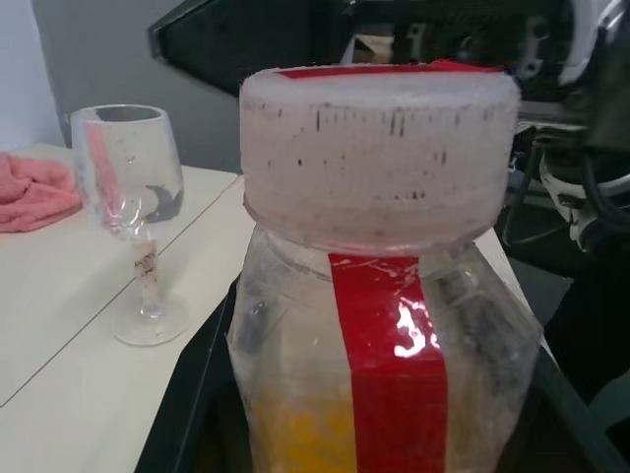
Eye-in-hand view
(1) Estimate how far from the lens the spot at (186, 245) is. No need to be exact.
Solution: Looks like 44 cm.
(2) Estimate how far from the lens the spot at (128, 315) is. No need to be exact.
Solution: Looks like 33 cm.
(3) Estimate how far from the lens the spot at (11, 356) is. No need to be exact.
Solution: Looks like 29 cm.
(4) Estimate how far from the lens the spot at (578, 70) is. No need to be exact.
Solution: Looks like 12 cm.
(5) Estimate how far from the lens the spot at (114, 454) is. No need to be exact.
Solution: Looks like 23 cm.
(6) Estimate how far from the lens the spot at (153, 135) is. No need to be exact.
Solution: Looks like 24 cm.
